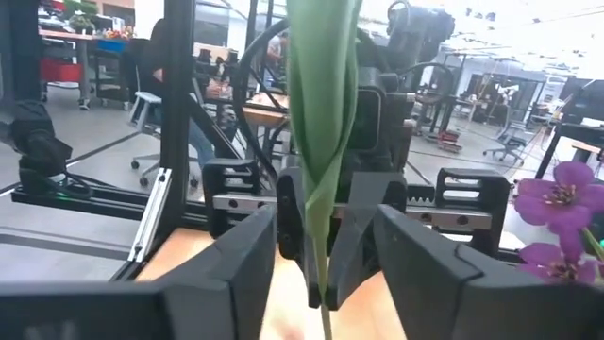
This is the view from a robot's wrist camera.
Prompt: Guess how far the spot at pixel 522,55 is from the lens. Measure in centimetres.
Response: 398.0 centimetres

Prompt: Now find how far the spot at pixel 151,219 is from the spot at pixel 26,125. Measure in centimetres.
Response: 26.5 centimetres

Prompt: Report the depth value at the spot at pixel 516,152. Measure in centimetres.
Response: 411.4 centimetres

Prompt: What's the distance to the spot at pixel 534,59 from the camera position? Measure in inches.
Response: 155.2 inches

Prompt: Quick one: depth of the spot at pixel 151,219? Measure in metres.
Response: 0.467 metres

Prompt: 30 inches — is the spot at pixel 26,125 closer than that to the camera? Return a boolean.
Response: true

